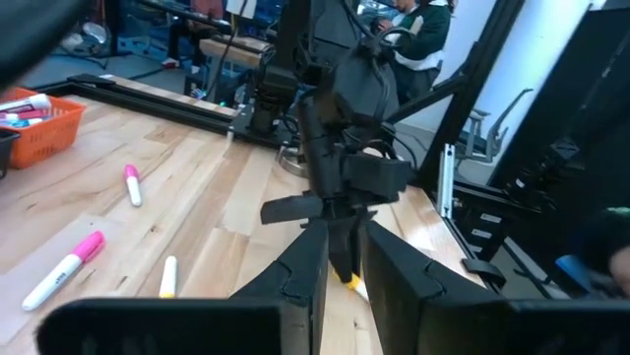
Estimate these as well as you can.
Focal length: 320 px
Laying a cloth over one half of the frame, right or left, which half leaves the white-bodied marker @ (169, 276) covered? Answer: Left
Of the left or right border of the picture, which does the white-bodied marker @ (169, 276) sit away from? Answer: Right
